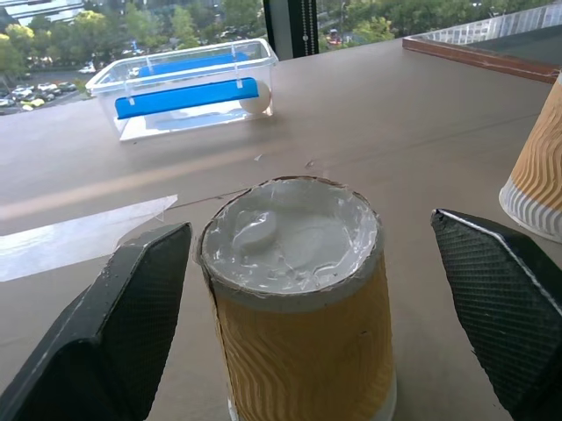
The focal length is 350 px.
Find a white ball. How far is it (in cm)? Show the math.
Pixel: (255, 105)
Opposite edges: (248, 111), (268, 87)
Size in pixels = √((268 - 248)² + (111 - 87)²) = 31 px
Physical size ≈ 3.6 cm
Distance = focal length × physical size / size in pixels = 350 × 3.6 / 31 = 40.6 cm
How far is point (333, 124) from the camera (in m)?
0.389
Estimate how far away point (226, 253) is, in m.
0.093
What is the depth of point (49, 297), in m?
0.215
